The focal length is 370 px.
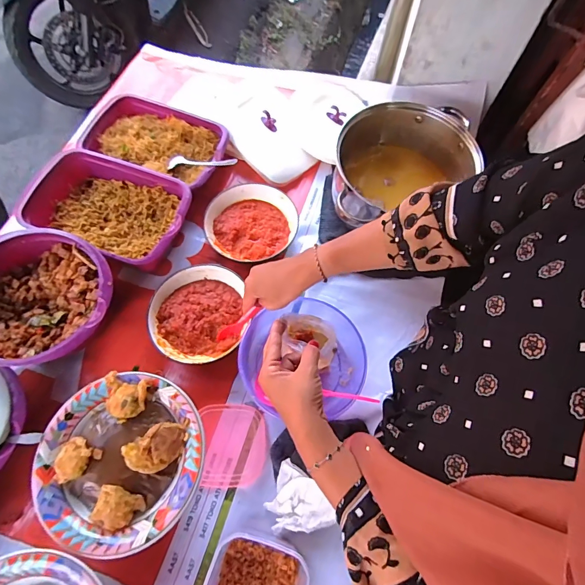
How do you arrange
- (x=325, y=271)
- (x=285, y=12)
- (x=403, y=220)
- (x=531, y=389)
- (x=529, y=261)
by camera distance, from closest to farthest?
(x=531, y=389) → (x=529, y=261) → (x=403, y=220) → (x=325, y=271) → (x=285, y=12)

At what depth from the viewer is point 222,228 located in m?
0.712

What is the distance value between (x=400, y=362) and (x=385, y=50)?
887 mm

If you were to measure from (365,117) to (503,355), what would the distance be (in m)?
0.564

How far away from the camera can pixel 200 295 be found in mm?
642

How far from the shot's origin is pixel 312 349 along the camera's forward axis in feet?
1.522

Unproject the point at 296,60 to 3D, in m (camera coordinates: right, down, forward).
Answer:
(0.021, -1.371, 2.199)

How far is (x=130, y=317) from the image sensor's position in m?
0.658

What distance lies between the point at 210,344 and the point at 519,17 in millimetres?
739

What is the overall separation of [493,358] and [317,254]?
0.843ft

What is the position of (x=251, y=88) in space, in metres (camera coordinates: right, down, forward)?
(-0.093, -0.469, 0.856)

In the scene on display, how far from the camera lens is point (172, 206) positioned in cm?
71.1

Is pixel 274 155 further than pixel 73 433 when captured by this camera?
Yes

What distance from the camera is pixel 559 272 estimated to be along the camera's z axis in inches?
9.65

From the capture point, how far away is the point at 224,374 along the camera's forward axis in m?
0.653

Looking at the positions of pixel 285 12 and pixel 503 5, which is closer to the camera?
pixel 503 5

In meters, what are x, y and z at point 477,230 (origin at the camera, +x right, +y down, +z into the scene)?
(0.196, -0.065, 0.396)

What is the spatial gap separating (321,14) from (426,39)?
2119 mm

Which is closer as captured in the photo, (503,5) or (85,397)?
(85,397)

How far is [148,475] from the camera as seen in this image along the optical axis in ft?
1.617

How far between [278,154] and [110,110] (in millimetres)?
370

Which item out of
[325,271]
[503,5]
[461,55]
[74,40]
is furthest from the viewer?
[74,40]

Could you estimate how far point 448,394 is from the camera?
0.987 feet
